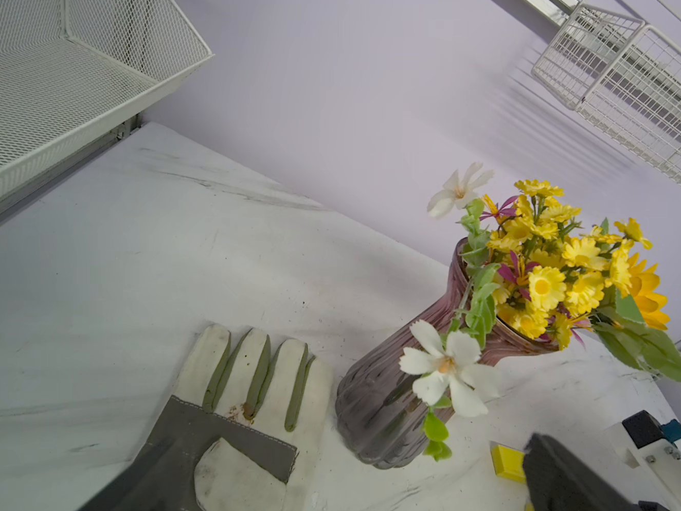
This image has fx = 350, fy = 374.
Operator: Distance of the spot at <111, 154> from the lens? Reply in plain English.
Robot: The spot at <111, 154> appears at a camera distance of 18.9 inches.
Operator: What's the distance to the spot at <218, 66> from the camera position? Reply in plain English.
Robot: Along the camera's viewing axis, the spot at <218, 66> is 20.4 inches out.
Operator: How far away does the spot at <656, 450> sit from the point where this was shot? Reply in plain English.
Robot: In this image, the depth of the spot at <656, 450> is roughly 12.3 inches.
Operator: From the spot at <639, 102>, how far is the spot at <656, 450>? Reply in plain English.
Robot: The spot at <656, 450> lies at a distance from the spot at <639, 102> of about 16.3 inches.
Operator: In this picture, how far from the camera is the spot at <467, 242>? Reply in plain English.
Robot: The spot at <467, 242> lies at roughly 9.4 inches from the camera.
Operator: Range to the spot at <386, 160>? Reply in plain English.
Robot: From where the picture was taken, the spot at <386, 160> is about 22.3 inches away.
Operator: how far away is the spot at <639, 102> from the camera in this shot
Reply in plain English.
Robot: The spot at <639, 102> is at a depth of 17.9 inches.
